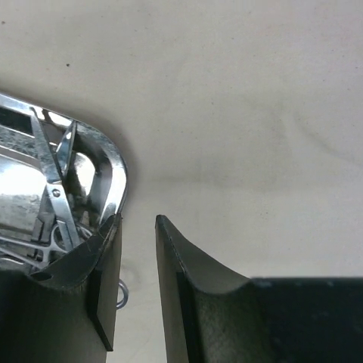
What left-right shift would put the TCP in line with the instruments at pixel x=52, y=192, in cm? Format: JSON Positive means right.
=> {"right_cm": -5.0}
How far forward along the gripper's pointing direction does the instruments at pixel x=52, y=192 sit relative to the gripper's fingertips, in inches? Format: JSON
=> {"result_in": 1.0}
